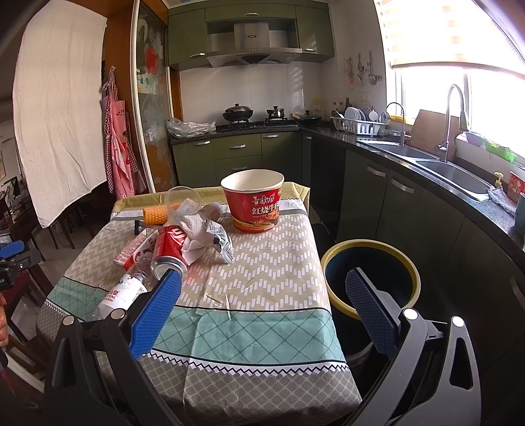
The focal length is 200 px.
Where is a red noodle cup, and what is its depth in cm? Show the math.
Location: (252, 193)
Edge pixels: (227, 201), (279, 201)
Apparent span = 279 - 227 = 52 px
True span ~ 10.7 cm
Depth = focal length * true span / apparent span = 200 * 10.7 / 52 = 41.2 cm
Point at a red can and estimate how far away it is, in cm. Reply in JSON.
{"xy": [168, 247], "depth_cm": 30.3}
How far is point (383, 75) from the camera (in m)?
1.07
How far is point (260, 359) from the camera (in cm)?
19.9
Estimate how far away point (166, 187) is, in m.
1.65
